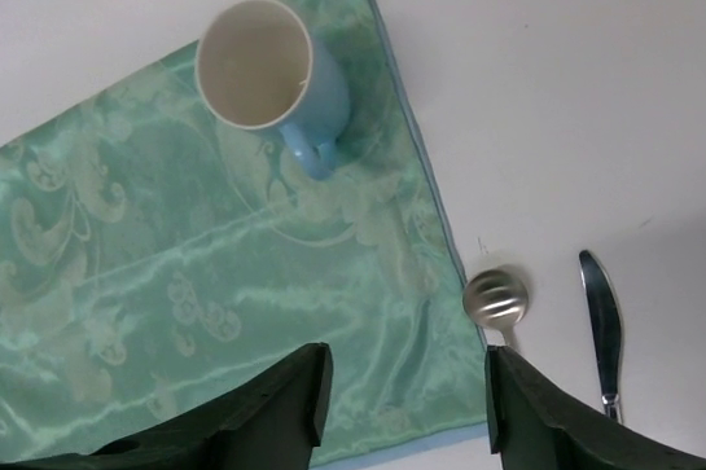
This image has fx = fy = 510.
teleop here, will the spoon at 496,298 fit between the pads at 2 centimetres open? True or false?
false
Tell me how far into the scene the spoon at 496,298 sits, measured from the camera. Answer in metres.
0.380
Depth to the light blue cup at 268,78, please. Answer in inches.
14.9
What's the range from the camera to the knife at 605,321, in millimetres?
381
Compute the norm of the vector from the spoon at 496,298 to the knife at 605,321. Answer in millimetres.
84
